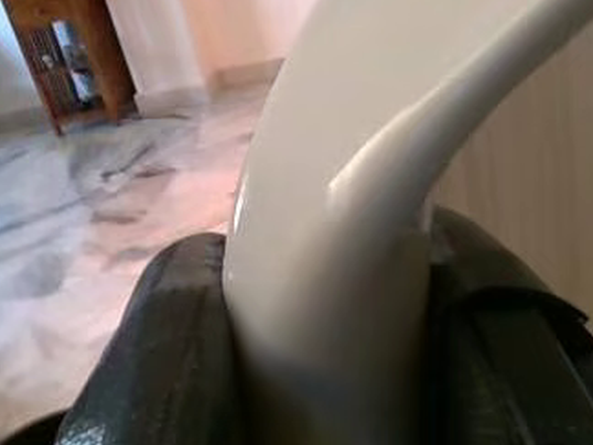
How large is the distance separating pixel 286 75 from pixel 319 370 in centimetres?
2.8

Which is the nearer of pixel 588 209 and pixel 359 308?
pixel 359 308

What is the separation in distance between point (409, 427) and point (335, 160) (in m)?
0.032

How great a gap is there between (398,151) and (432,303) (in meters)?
0.019

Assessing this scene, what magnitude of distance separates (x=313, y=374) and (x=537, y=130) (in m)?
0.872

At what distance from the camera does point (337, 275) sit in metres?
0.064

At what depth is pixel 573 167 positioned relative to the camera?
898mm

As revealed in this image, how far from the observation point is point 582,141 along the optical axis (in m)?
0.879

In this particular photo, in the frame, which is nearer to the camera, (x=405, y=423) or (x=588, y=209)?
(x=405, y=423)

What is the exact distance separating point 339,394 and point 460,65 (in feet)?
0.104

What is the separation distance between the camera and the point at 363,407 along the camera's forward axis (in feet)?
0.238

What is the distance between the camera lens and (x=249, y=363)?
0.227 feet

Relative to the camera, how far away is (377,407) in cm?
7.3

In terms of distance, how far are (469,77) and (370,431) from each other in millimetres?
36

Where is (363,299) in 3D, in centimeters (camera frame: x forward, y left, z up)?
(6.5, -0.6, -0.7)

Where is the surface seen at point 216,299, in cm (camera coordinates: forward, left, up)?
(7.0, 0.8, -0.7)

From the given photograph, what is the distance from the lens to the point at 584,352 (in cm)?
6.8

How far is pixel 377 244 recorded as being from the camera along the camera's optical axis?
6.3 cm

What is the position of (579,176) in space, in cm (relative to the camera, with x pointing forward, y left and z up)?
(90.3, -33.1, 5.4)

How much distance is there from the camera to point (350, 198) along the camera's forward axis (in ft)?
0.204
